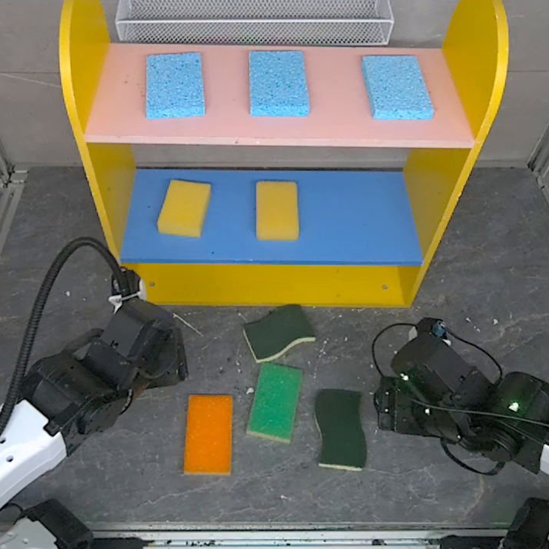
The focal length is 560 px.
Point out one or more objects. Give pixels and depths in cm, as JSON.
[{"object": "yellow rectangular sponge", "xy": [277, 206], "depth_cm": 94.9}, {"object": "bright green sponge", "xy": [272, 411], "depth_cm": 87.1}, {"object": "orange sponge", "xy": [208, 422], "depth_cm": 86.2}]
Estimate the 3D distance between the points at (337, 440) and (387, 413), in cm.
15.9
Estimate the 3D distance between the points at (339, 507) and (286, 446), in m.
0.111
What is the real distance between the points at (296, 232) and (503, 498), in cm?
49.1
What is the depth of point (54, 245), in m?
1.099
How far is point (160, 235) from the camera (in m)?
0.932
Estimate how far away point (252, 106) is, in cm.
71.2
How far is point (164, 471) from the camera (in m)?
0.834
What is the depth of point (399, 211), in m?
0.962
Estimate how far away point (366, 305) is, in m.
1.003
